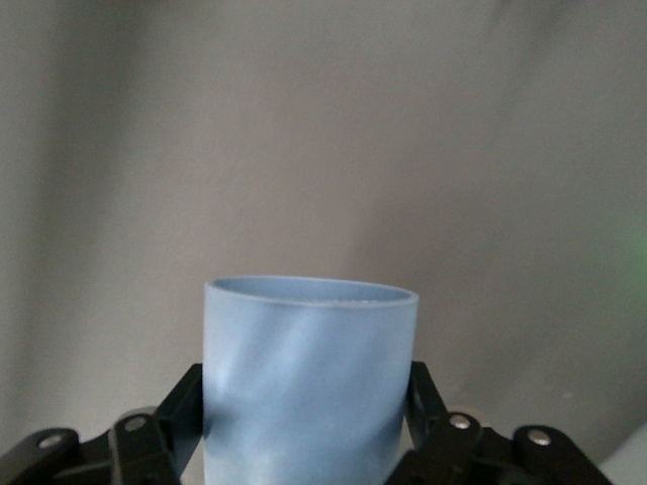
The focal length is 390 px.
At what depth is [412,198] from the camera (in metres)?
0.542

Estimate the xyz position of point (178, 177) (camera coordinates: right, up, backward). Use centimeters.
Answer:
(-20.5, 9.3, -54.0)

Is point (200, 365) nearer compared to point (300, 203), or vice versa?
point (200, 365)

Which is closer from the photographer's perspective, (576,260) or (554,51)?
(554,51)

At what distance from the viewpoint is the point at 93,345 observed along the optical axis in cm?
68.4

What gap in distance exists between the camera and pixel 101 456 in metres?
0.104

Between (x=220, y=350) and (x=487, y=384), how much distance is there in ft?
2.260

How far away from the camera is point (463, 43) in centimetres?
45.5

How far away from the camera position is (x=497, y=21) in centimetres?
44.3

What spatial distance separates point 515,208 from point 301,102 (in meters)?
0.325

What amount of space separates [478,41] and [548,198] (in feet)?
0.754

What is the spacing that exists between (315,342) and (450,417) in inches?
1.80

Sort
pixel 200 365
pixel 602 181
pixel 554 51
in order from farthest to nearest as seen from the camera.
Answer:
1. pixel 602 181
2. pixel 554 51
3. pixel 200 365

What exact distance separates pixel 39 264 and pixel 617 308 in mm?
912

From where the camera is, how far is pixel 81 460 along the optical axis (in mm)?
101

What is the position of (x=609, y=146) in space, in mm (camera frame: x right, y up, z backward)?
(365, 127, -500)

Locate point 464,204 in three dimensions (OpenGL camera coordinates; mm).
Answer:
(192, 55, -543)

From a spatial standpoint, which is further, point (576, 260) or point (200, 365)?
point (576, 260)

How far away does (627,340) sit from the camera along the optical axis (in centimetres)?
63.2

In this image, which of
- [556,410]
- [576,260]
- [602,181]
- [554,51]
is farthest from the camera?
[556,410]

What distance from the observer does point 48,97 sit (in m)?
0.499

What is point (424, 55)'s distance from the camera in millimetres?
461

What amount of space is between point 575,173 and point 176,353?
0.683 metres
